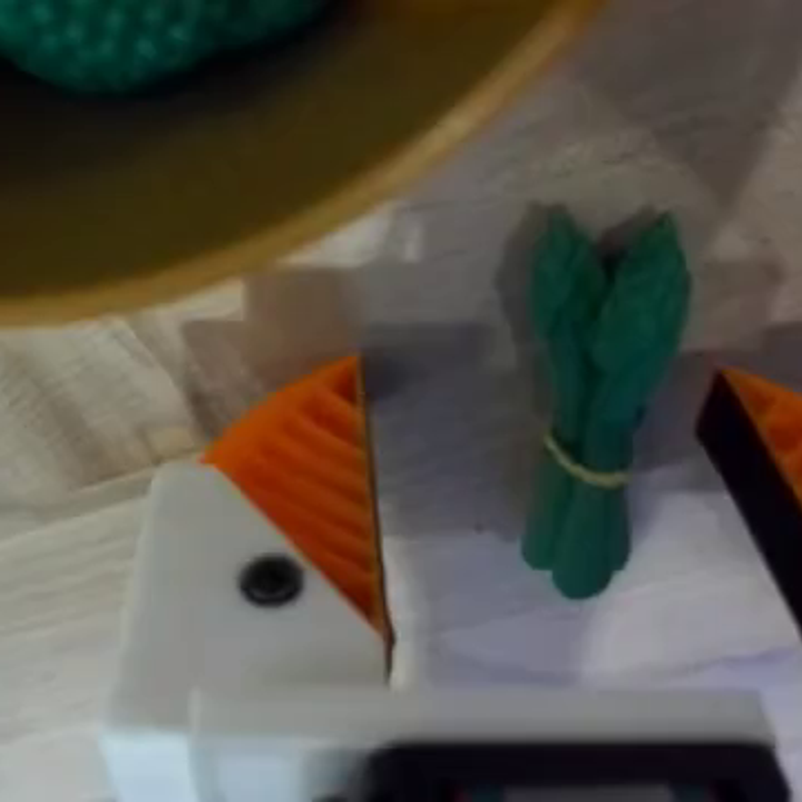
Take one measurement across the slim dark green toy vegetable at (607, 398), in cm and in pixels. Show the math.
True size ~ 8.1 cm
Endpoints: (601, 592), (612, 260)
Apparent size = sqrt((612 - 601)**2 + (592 - 260)**2) = 332 px
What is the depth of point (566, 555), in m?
0.20
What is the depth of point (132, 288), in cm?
7.9
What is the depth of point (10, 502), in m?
0.21
